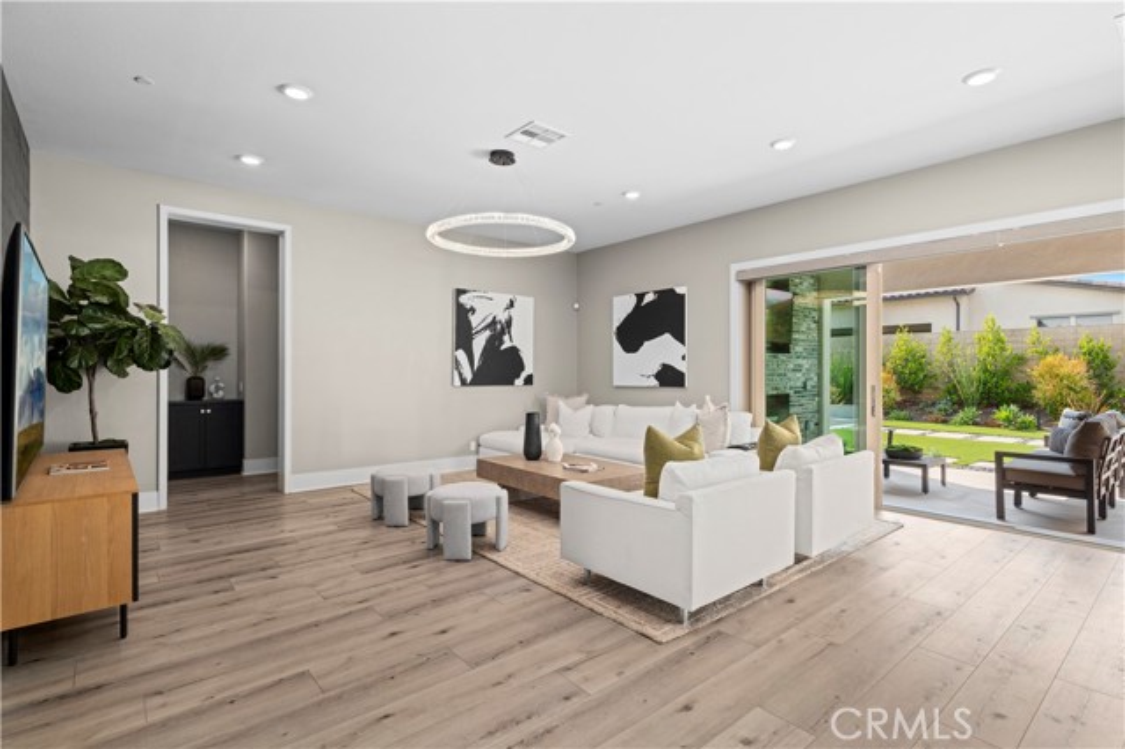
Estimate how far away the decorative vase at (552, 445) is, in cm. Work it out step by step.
Edges: (553, 423), (553, 462)
Physical size ≈ 38.1 cm
Size in pixels = 462 - 423 = 39 px
Focal length ≈ 530 px
Depth = focal length * physical size / size in pixels = 530 * 38.1 / 39 = 517.8 cm
